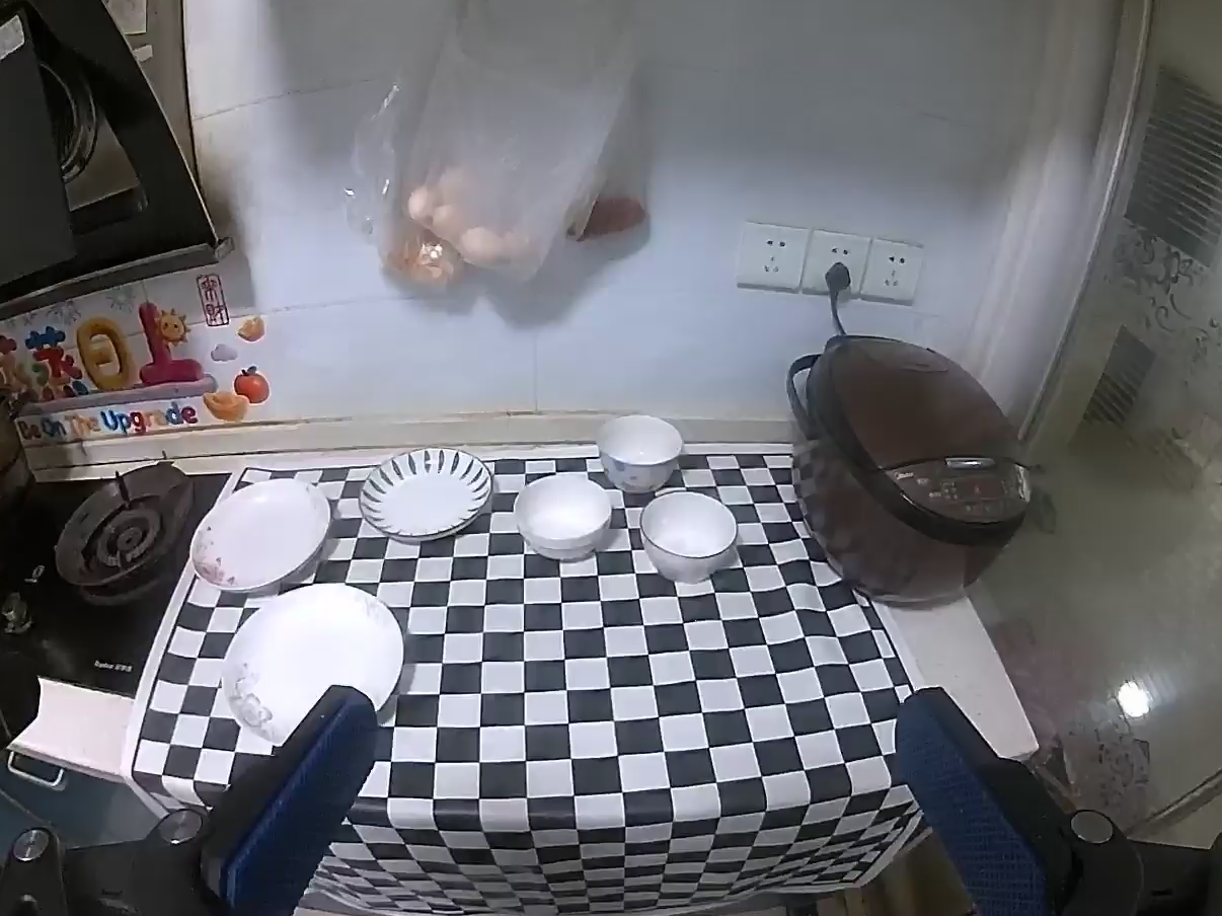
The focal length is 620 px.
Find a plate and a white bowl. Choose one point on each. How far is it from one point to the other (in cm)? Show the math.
Plate: at (322, 635), depth ≈ 60.5 cm
White bowl: at (637, 448), depth ≈ 79.7 cm
Offset across the image ≈ 40.4 cm
Depth offset = 79.7 - 60.5 = 19.2 cm
Distance = sqrt(offset across the image^2 + depth offset^2) = sqrt(40.4^2 + 19.2^2) = 44.7 cm
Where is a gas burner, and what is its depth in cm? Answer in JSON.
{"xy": [113, 548], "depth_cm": 62.4}
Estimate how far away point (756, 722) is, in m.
0.57
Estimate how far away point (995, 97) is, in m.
0.57
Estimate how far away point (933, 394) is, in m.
0.65
